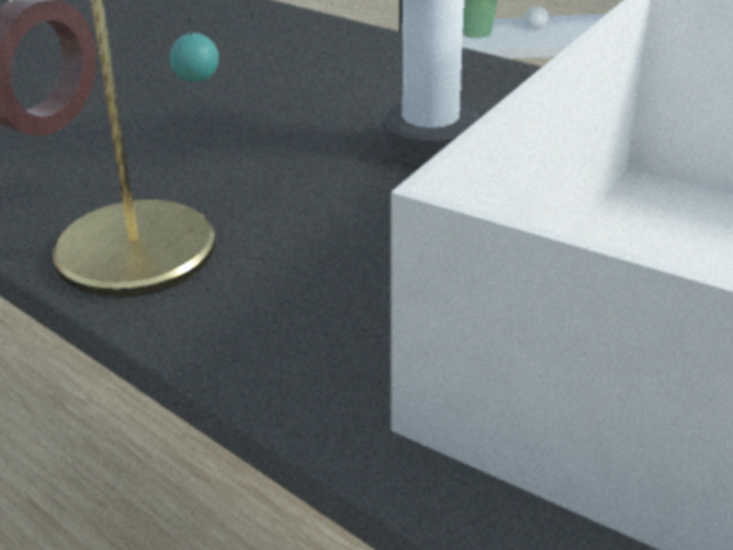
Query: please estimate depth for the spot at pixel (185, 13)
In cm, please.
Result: 127.5 centimetres
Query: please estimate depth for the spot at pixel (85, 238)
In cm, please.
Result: 78.3 centimetres
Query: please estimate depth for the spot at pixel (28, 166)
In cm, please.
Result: 91.8 centimetres
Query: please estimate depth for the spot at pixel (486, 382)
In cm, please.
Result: 55.6 centimetres
